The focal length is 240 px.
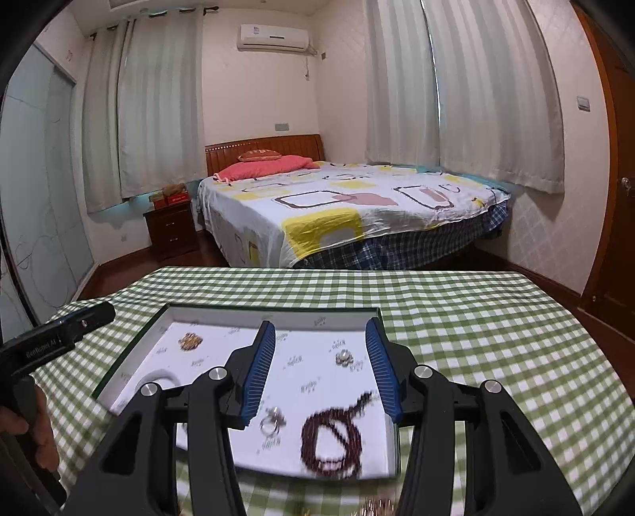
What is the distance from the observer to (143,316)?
360 mm

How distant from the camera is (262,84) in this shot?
2.127m

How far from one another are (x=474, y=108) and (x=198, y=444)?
1.767 metres

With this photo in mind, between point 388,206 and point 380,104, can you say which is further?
point 380,104

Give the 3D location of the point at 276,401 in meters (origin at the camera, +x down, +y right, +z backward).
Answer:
(0.139, -0.045, -0.221)

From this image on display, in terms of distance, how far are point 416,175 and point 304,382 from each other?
4.887 feet

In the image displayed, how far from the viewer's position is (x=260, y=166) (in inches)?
78.24

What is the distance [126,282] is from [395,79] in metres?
2.764

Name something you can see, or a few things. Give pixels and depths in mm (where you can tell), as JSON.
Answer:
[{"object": "white bangle", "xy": [159, 377]}, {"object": "shallow white box", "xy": [278, 314], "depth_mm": 319}, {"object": "dark red bead string", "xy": [332, 441]}, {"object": "silver ring", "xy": [273, 422]}, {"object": "bed", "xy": [337, 206], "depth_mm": 659}, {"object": "pearl brooch", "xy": [344, 358], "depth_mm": 269}]

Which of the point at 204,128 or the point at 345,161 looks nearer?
the point at 204,128

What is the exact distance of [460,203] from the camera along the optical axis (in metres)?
0.948

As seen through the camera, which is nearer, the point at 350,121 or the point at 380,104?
the point at 380,104

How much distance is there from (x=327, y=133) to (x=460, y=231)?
223.9cm

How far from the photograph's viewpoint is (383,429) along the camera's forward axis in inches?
7.17

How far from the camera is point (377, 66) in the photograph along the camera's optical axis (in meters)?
1.561

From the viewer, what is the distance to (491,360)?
0.759 feet

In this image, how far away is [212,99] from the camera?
1921mm

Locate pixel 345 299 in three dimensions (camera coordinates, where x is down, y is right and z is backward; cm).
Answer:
(5.6, 4.2, -41.1)
